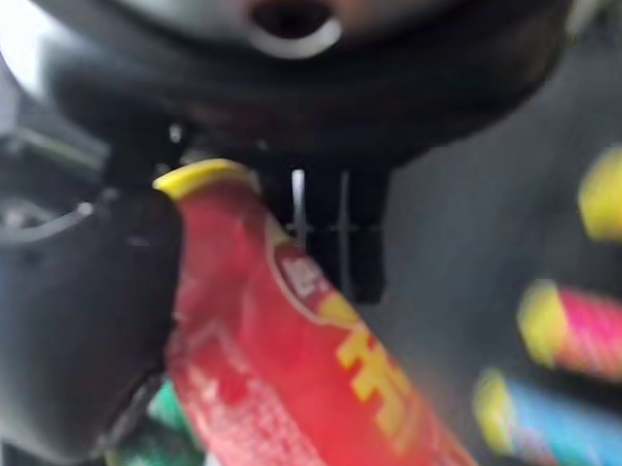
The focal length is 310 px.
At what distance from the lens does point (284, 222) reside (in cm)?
12.3

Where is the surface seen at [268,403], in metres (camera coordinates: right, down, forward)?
(-0.011, 0.044, 0.080)

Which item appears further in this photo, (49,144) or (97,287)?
(49,144)

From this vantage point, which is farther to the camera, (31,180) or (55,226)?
(31,180)

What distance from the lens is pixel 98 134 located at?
61 millimetres

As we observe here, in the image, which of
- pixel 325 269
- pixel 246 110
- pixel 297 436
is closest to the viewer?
pixel 246 110

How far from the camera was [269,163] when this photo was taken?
7.7 centimetres

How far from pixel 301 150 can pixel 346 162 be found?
0.49 inches

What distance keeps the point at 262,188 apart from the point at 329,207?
0.03 m

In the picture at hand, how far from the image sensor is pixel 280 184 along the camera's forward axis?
11.4 centimetres

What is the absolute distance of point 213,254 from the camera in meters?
0.09

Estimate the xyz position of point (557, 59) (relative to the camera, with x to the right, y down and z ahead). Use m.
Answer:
(0.045, -0.032, 0.056)

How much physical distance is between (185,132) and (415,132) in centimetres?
4.5

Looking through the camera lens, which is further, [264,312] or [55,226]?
[264,312]

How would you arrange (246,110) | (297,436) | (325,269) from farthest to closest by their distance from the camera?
1. (325,269)
2. (297,436)
3. (246,110)

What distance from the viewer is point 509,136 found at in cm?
43.2

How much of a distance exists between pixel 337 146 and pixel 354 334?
0.192ft

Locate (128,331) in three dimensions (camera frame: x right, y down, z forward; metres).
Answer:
(-0.041, 0.022, 0.070)

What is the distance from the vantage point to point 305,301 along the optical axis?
0.09 metres

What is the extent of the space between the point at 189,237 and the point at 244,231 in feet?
0.05

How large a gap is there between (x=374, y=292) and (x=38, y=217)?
124 millimetres

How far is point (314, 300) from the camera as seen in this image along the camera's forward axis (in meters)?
0.09

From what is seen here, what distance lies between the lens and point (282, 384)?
0.266 feet
